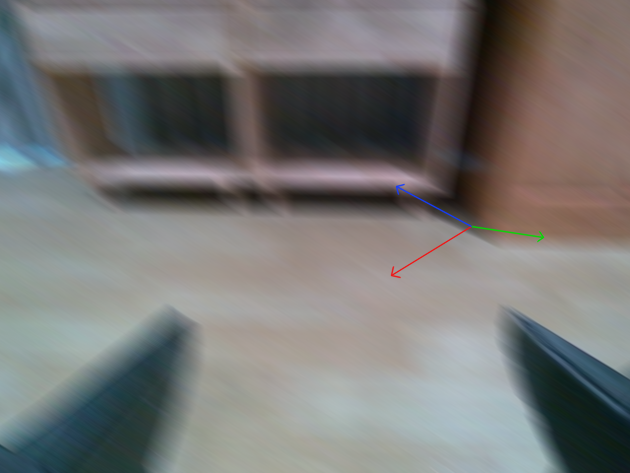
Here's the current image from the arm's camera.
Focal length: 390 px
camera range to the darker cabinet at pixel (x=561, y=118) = 38.1 in
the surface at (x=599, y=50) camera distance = 34.9 in
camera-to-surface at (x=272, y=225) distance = 48.3 in
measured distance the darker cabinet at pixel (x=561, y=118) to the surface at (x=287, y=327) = 33.2 in
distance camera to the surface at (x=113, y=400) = 2.7 in
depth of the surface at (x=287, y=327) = 33.4 in
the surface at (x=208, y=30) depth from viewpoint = 40.1 in
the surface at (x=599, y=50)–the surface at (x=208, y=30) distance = 37.3 in
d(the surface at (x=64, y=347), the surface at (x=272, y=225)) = 25.0 in
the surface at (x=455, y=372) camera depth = 29.2 in
